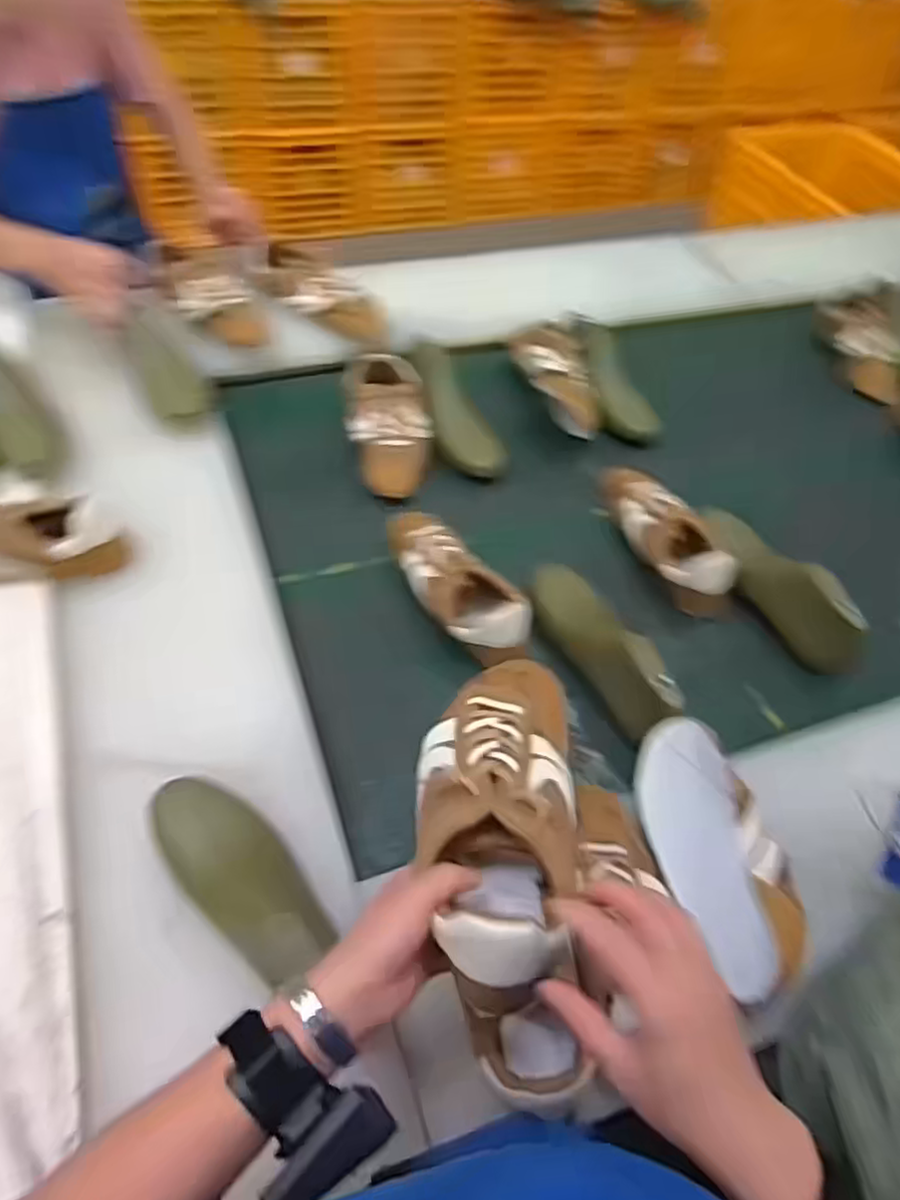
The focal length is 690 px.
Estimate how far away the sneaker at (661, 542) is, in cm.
93.2
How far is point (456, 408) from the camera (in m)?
1.00
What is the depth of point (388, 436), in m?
0.97
